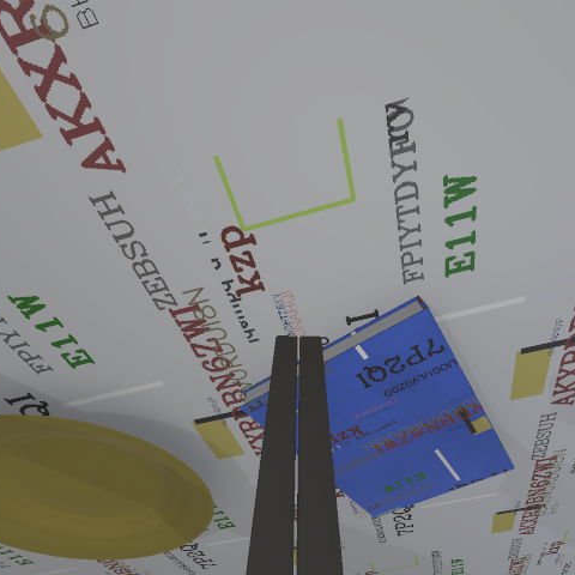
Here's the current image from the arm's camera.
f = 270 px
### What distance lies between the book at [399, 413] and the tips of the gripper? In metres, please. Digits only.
0.110

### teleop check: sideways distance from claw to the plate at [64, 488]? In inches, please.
left 7.5

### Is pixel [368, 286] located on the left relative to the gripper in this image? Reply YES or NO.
NO.

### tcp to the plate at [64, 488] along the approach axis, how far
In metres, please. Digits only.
0.031

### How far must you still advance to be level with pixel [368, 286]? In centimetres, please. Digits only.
4.9

